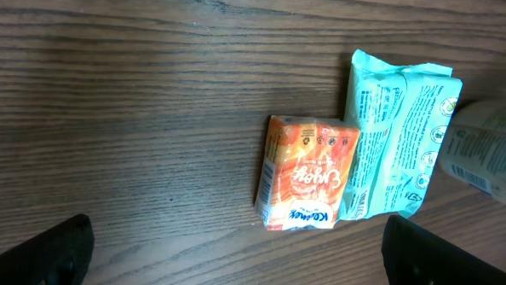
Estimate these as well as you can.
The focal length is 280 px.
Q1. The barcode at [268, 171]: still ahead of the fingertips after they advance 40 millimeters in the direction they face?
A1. Yes

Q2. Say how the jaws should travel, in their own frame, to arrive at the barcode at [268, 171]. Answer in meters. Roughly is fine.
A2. The gripper should go 0.02 meters right, 0.03 meters down and 0.08 meters forward.

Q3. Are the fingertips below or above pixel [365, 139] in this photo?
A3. The fingertips appear below pixel [365, 139] in the photo.

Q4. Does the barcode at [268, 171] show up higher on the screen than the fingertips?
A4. Yes.

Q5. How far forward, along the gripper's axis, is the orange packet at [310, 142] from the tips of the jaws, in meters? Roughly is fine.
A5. Roughly 0.08 meters ahead of the tips.

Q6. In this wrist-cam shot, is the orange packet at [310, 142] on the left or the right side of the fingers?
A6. Pretty sure it's right.

